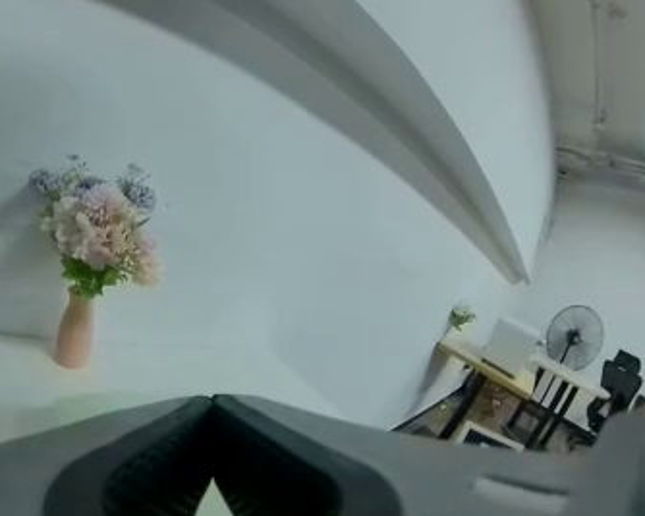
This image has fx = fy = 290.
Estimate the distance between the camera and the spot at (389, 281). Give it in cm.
It's about 109.8 cm away.
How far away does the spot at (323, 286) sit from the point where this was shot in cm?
83.3 cm or so.
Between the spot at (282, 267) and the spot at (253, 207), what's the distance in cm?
About 17.5 cm, straight-line.
